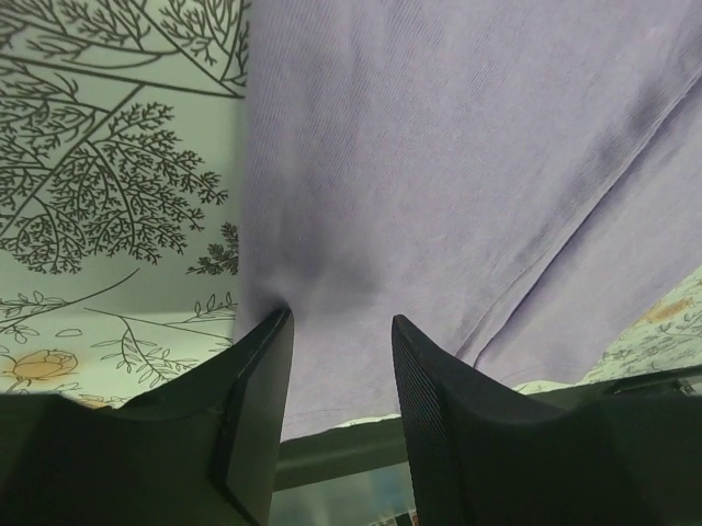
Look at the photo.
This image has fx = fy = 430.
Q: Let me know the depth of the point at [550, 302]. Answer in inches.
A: Depth: 8.1 inches.
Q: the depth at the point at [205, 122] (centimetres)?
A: I'd say 9.2 centimetres.
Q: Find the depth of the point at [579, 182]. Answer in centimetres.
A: Around 14.1 centimetres.
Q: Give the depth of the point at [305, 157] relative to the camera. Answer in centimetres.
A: The camera is 10.7 centimetres from the point at [305, 157].
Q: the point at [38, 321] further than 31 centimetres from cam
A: No.
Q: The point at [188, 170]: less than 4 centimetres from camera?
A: No.
